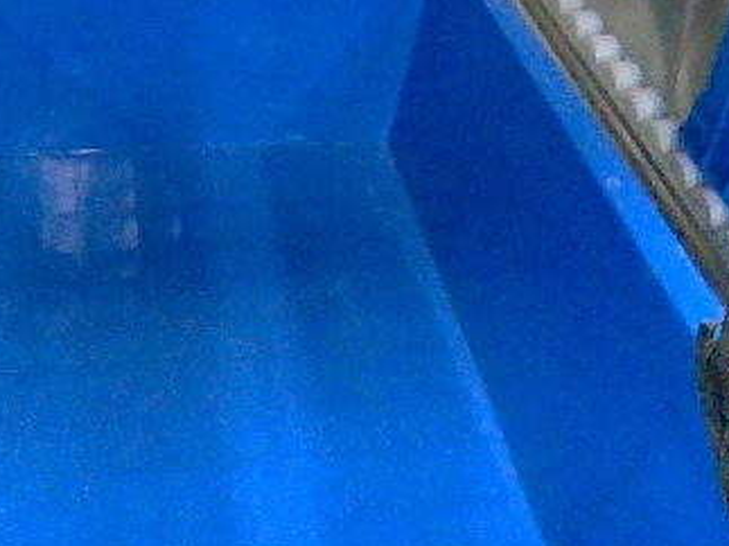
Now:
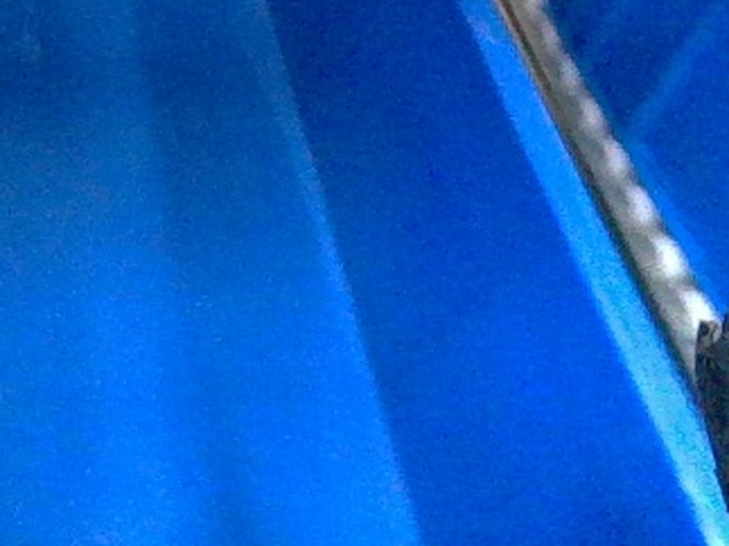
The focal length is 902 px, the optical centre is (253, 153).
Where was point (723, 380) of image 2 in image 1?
on the gripper
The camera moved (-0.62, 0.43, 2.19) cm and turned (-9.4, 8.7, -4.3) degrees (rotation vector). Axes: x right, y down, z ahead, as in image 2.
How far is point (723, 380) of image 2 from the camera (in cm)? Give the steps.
Match in image 1: it moves with the camera, so can't triangulate
Depth ≈ 9.3 cm
